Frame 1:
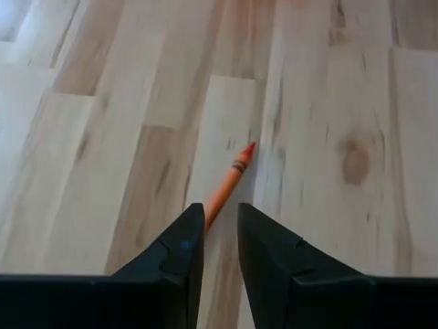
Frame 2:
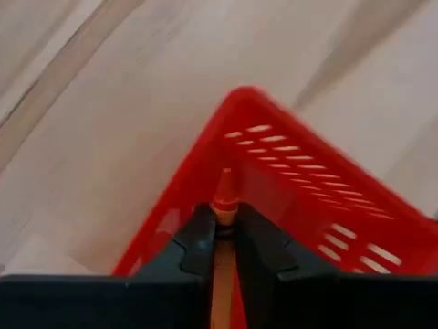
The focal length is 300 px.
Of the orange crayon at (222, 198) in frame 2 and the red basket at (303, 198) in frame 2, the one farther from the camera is the red basket.
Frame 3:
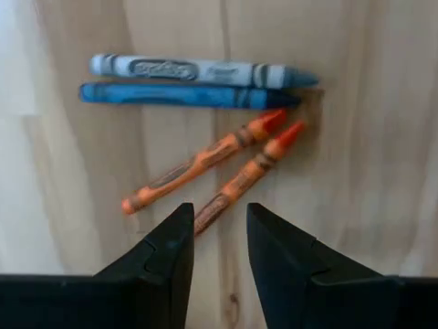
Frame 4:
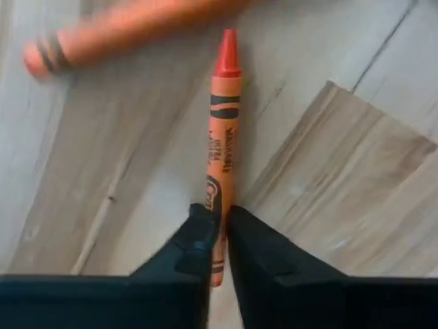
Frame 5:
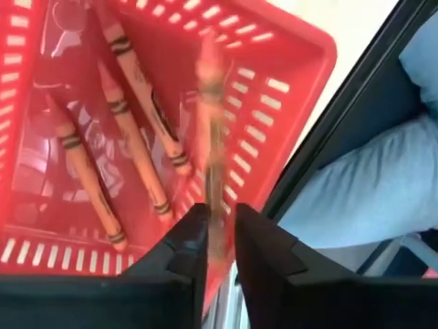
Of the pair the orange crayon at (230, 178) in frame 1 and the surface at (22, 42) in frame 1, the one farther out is the surface at (22, 42) in frame 1.
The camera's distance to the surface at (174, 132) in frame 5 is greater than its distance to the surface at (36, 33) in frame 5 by 3.7 centimeters.
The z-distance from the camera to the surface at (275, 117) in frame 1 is 22.0 centimeters.
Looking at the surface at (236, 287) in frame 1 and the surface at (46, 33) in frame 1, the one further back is the surface at (46, 33) in frame 1.
